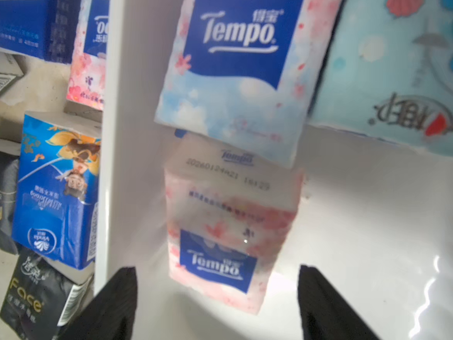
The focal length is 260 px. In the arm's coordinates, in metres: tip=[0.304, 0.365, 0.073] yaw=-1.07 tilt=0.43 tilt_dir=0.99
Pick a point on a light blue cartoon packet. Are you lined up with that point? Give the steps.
Light blue cartoon packet: at (445, 40)
Where the gripper would land: (228, 219)
Offset right in the picture ≈ 0.065 m
Offset up in the picture ≈ 0.076 m
Picture right, in the arm's axes = (cos(yaw), sin(yaw)) = (cos(-1.07), sin(-1.07)) = (0.480, -0.877)
Picture up, in the arm's axes = (-sin(yaw), cos(yaw)) = (0.877, 0.480)
Move = offset right × picture right + offset up × picture up = 0.065 × (0.480, -0.877) + 0.076 × (0.877, 0.480) = (0.098, -0.021) m
New position = tip + move = (0.304, 0.365) + (0.098, -0.021) = (0.402, 0.344) m
Length of the move = √(0.098² + (-0.021)²) = 0.100 m
Lined up (within 0.02 m)? 0.100 ≥ 0.02, so no
